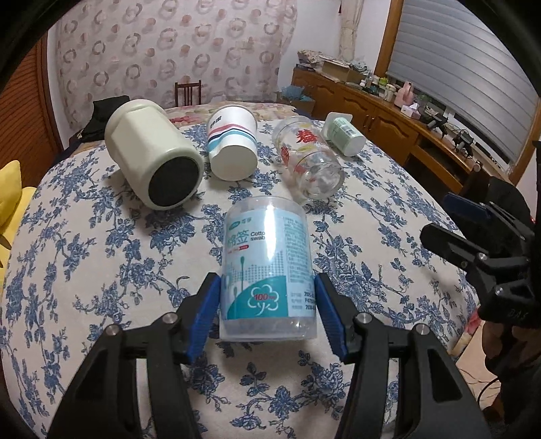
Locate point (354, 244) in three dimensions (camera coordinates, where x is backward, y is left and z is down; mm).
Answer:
(-193, -84, 20)

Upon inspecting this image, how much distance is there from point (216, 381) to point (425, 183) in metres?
1.424

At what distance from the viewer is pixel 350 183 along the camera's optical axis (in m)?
0.265

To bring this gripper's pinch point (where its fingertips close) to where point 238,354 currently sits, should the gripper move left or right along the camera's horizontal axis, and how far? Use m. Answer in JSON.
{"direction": "left", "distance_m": 0.020}

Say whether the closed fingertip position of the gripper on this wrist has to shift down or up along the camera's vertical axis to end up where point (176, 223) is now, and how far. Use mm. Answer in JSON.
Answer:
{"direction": "up", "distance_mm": 36}

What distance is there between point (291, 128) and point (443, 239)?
0.199m

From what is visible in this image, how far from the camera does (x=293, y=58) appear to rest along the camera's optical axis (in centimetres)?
164.5

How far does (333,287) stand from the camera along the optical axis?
9.7 centimetres

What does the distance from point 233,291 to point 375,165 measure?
32.9 centimetres

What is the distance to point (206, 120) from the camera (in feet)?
3.184

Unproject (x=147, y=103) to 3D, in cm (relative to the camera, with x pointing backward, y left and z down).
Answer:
(-18.1, 14.2, -14.1)

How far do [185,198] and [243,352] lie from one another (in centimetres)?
14.8

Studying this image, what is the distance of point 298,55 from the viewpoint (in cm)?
162.0

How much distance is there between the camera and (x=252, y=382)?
0.341 feet

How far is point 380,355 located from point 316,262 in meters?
0.121

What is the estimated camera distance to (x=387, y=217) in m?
0.230

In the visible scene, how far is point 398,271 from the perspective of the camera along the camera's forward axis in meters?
0.177

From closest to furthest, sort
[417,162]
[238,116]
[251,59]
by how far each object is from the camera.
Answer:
[238,116] < [417,162] < [251,59]

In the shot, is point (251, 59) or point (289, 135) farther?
point (251, 59)

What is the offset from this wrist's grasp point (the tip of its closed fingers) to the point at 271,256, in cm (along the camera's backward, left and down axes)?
(3.0, -0.1, -1.9)

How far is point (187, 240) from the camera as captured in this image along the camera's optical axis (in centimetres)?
16.9

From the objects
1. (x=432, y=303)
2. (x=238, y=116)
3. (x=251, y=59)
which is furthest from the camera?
(x=251, y=59)

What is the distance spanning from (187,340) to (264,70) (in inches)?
86.38

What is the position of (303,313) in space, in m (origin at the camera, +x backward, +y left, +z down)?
(-0.090, -0.016, 0.042)

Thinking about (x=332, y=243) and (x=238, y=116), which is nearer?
(x=332, y=243)

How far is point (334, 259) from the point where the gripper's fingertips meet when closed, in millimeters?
76
